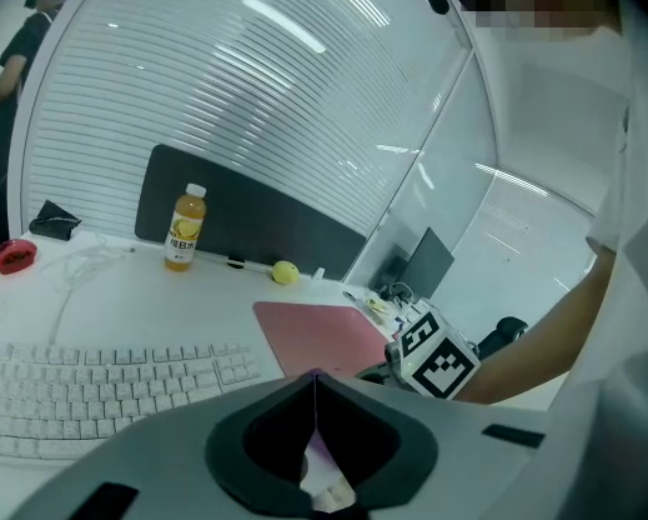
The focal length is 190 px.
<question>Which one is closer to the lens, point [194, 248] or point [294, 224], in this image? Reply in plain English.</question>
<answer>It looks like point [194, 248] is nearer.</answer>
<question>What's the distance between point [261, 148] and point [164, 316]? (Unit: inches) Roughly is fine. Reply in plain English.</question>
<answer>About 18 in apart.</answer>
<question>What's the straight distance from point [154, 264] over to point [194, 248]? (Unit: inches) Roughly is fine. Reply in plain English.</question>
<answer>The distance is about 4 in.</answer>
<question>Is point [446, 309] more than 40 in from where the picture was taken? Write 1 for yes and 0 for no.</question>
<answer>1</answer>
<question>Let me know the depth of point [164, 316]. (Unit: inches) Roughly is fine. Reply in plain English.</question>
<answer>Depth: 10 in.</answer>
